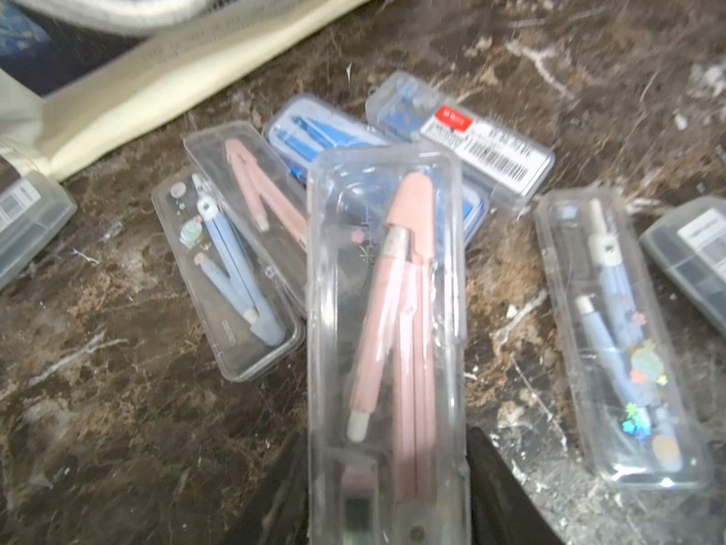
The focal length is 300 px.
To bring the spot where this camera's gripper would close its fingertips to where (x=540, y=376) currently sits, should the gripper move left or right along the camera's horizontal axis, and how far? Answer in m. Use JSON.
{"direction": "right", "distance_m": 0.085}

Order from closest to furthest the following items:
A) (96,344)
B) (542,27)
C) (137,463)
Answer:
(137,463), (96,344), (542,27)

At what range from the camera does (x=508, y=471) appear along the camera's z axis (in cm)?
7.1

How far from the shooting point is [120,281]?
212 mm

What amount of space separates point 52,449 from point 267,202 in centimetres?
17.3

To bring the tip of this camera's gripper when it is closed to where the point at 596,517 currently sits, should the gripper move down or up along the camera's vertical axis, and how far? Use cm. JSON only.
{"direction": "down", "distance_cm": 5.3}

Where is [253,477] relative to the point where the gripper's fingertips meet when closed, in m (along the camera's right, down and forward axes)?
(-0.062, 0.047, 0.064)

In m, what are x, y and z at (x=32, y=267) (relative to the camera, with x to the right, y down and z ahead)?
(-0.225, -0.004, 0.227)

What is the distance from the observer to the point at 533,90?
21.2 centimetres

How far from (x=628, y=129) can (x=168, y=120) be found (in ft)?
1.114

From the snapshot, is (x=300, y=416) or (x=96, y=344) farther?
(x=96, y=344)

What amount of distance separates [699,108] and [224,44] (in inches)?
13.37

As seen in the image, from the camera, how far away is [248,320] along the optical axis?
0.569 feet

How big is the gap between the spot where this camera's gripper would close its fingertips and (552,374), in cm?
10.7

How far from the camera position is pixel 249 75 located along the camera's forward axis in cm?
26.1

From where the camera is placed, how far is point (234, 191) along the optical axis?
0.200 m

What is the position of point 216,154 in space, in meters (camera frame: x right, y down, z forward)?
(-0.097, -0.074, 0.211)

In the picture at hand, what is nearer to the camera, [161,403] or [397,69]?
[161,403]

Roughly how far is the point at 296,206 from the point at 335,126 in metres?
0.061

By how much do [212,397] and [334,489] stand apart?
0.130 meters

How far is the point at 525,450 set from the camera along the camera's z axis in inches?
5.60

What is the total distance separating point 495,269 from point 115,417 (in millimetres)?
230

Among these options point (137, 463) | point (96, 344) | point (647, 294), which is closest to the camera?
point (647, 294)

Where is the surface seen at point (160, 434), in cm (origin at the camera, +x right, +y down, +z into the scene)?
(-10.9, 8.2, 17.4)

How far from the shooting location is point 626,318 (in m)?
0.140

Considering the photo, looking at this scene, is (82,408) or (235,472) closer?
(235,472)

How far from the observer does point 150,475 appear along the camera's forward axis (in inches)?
6.62
